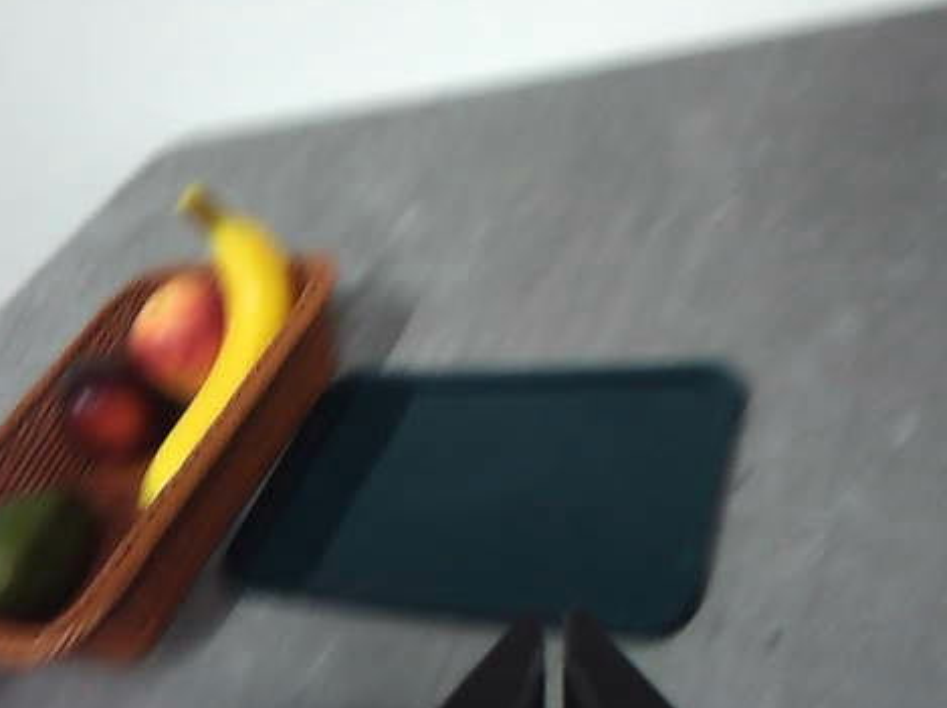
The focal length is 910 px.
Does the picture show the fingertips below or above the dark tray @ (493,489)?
Below
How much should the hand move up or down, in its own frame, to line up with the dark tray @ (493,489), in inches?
5.0 in down
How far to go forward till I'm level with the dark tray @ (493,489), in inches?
12.4 in
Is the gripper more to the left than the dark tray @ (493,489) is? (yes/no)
No
